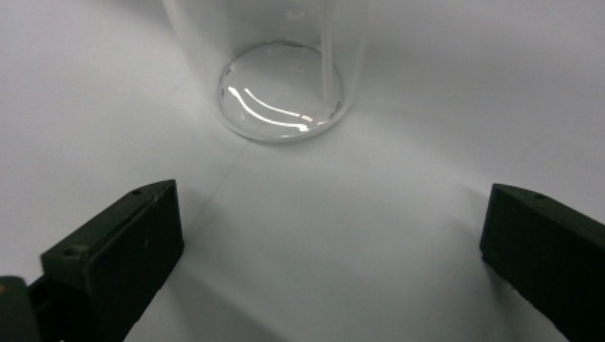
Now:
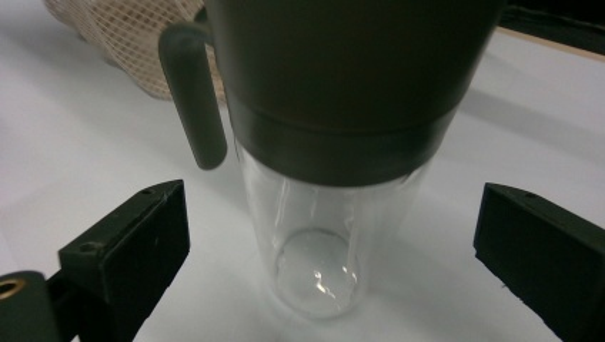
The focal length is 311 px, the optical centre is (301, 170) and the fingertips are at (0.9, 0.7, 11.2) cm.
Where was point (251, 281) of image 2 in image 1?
[185, 111]
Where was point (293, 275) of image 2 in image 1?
[245, 99]
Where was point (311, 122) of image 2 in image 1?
out of view
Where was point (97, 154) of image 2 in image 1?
out of view
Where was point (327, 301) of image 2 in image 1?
[296, 124]
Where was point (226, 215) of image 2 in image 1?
[142, 37]
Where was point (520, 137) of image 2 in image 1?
out of view
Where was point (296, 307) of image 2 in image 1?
[251, 135]
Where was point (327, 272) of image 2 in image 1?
[294, 91]
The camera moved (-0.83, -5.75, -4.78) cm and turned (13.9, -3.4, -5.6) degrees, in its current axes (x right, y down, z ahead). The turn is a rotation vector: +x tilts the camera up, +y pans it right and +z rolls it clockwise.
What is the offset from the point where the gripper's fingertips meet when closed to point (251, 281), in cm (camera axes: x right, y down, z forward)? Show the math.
In image 1: (185, 111)
Lens distortion: small
With the camera's turn undone = (185, 111) rotated by (-13.9, 3.4, 5.6) degrees = (210, 178)
Shift in y = 178 − 281 = -103 px
Pixels from centre = 178 − 170 = 8 px
Depth = (focal length × move down − pixels from centre × move ahead) ÷ shift = (311 × (-5.75) − 8 × (-4.78)) ÷ (-103) = (-1788.25 − (-38.24)) ÷ (-103) = -1750.01 ÷ (-103) = 17.0 cm
Right of the camera = (x − centre x) × depth ÷ focal length = (251 − 301) × 17.0 ÷ 311 = -2.7 cm
Down from the camera = (y − centre y) × depth ÷ focal length = (281 − 170) × 17.0 ÷ 311 = 6.1 cm
Offset = (right, down, depth) − fingertips = (-2.7, 6.1, 17.0) − (0.9, 0.7, 11.2) = (-3.6, 5.4, 5.8) cm
If I closed now, would that point be between the fingertips? no
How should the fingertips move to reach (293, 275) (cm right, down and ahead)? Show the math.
In image 1: (245, 99)
Lens distortion: small
With the camera's turn undone = (245, 99) rotated by (-13.9, 3.4, 5.6) degrees = (268, 172)
Shift in y = 172 − 275 = -103 px
Pixels from centre = 172 − 170 = 2 px
Depth = (focal length × move down − pixels from centre × move ahead) ÷ shift = (311 × (-5.75) − 2 × (-4.78)) ÷ (-103) = (-1788.25 − (-9.56)) ÷ (-103) = -1778.69 ÷ (-103) = 17.3 cm
Right of the camera = (x − centre x) × depth ÷ focal length = (293 − 301) × 17.3 ÷ 311 = -0.4 cm
Down from the camera = (y − centre y) × depth ÷ focal length = (275 − 170) × 17.3 ÷ 311 = 5.8 cm
Offset = (right, down, depth) − fingertips = (-0.4, 5.8, 17.3) − (0.9, 0.7, 11.2) = (-1.3, 5.1, 6.1) cm
If I closed now, would that point be between the fingertips? no
